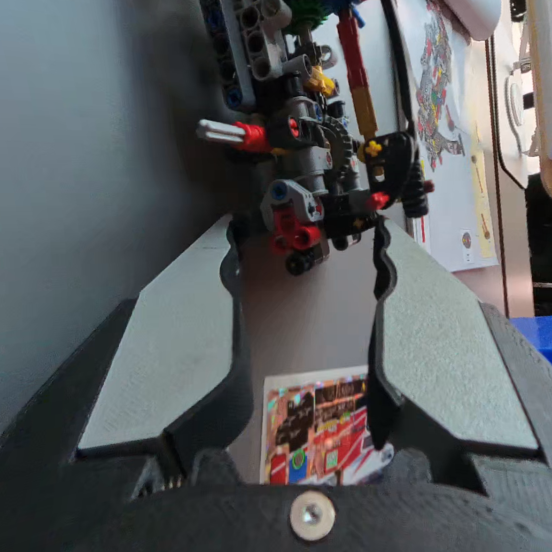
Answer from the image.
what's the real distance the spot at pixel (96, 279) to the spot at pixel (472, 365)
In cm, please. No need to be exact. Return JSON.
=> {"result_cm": 10}
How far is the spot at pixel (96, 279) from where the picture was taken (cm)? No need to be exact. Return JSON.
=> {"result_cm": 12}
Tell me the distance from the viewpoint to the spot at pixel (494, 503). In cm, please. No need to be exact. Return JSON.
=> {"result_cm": 5}
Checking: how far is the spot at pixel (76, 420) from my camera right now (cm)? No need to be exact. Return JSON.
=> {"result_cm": 7}
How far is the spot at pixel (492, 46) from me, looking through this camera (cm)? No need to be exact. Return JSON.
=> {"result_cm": 47}
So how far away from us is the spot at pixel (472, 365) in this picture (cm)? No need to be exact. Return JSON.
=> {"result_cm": 7}
